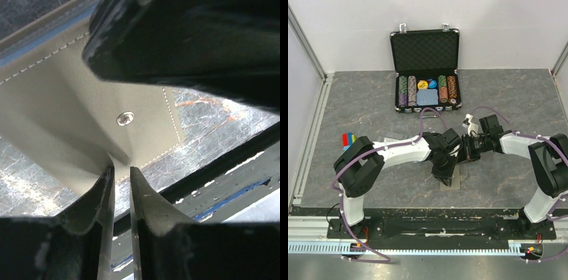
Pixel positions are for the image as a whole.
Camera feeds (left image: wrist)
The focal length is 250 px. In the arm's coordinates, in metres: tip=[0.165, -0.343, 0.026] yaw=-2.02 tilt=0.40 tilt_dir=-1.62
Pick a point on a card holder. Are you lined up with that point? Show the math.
Card holder: at (67, 111)
Going straight down, the gripper lands at: (111, 151)
Gap right in the image ~ -0.025 m
Gap up in the image ~ 0.051 m
Image right, in the arm's axes = (cos(yaw), sin(yaw)) = (cos(-2.02), sin(-2.02)) = (-0.434, -0.901)
Image up, in the arm's axes = (-sin(yaw), cos(yaw)) = (0.901, -0.434)
Move = gap right * image right + gap up * image up = -0.025 * (-0.434, -0.901) + 0.051 * (0.901, -0.434) = (0.057, 0.000) m
Goal = tip + move = (0.165, -0.343) + (0.057, 0.000) = (0.222, -0.343) m
Distance to move = sqrt(0.057**2 + 0.000**2) = 0.057 m
Lined up (within 0.02 m)? 0.057 >= 0.02, so no
